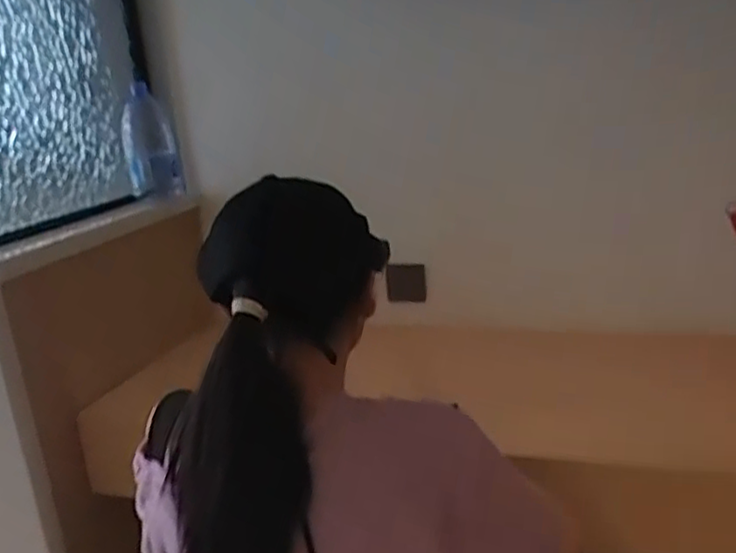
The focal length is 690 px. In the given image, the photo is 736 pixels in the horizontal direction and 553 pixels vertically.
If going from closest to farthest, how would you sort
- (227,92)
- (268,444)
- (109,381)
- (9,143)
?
(268,444) < (9,143) < (227,92) < (109,381)

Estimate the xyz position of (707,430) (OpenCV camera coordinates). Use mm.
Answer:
(779, 352, 1578)

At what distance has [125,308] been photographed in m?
1.504

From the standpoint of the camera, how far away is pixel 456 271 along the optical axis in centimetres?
137.4

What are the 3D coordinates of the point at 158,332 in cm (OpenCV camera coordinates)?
(-47.6, 12.6, 156.5)

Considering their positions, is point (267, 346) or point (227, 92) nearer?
point (267, 346)

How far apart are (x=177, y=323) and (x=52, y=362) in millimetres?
281

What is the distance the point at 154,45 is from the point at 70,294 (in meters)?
0.538

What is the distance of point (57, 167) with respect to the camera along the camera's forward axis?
1.259 m

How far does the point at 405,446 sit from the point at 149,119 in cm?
105.0

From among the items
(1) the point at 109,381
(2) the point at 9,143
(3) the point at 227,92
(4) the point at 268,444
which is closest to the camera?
(4) the point at 268,444

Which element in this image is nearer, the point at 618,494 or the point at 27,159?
the point at 618,494

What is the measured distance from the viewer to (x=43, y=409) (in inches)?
45.41

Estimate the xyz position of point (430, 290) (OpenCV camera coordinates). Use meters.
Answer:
(0.133, 0.031, 1.461)

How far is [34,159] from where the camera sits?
1.204 metres

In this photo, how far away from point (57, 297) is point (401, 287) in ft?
2.334

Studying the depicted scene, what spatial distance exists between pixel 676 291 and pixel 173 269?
1032mm

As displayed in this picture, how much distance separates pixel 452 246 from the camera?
51.59 inches

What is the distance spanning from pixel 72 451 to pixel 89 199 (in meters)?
0.484

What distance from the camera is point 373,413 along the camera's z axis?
64.5 centimetres

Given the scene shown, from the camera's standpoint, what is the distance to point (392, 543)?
63.6cm

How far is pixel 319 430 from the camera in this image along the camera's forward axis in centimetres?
64.2

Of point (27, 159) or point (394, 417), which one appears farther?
point (27, 159)
